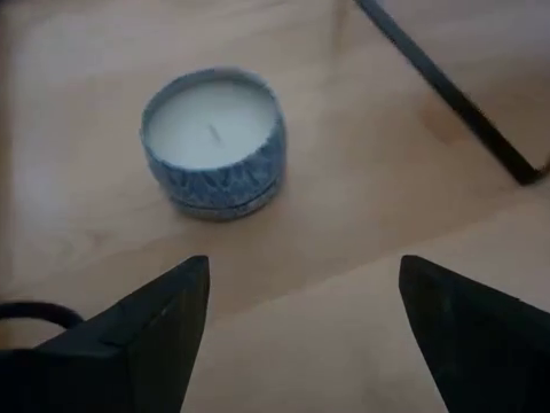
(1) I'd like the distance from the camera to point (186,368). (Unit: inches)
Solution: 3.5 in
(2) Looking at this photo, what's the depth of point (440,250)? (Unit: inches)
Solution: 6.4 in
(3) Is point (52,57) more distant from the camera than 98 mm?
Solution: Yes
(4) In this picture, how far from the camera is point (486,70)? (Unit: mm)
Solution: 223 mm
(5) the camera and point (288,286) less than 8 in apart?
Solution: Yes
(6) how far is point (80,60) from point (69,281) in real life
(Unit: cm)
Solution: 15.2 cm
